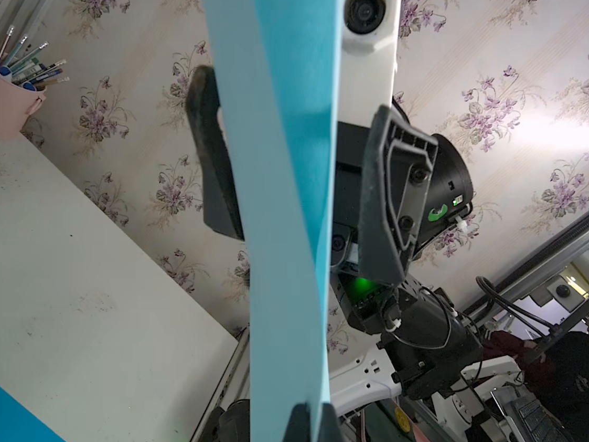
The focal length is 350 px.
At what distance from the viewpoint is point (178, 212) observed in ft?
2.632

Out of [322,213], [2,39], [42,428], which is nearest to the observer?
[322,213]

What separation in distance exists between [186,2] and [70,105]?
1.064ft

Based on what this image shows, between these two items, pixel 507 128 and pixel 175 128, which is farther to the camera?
pixel 175 128

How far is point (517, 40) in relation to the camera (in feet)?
1.971

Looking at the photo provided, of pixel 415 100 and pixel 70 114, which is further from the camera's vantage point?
pixel 70 114

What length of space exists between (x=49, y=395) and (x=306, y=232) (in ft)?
1.800

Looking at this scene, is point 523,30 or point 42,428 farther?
point 523,30

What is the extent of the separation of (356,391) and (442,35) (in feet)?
1.910

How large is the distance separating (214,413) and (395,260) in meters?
0.574

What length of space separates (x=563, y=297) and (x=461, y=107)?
394 millimetres

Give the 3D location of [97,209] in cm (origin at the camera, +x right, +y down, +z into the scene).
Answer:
(-40.4, -2.3, 75.7)

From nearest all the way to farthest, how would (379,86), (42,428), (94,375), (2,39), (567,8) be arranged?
(379,86), (42,428), (94,375), (567,8), (2,39)

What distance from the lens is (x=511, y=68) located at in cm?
61.3

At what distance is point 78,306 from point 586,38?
3.109 feet

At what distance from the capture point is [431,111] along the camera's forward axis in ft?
2.161

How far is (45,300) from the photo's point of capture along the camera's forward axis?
21.98 inches

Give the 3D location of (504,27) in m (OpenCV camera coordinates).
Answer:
(0.372, -0.320, 0.600)

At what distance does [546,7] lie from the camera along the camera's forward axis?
1.899ft

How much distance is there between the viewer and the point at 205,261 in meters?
0.822

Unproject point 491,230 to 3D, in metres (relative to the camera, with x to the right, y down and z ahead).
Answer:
(0.401, 0.018, 0.692)

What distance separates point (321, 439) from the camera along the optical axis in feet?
0.258

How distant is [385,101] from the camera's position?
19.3 centimetres
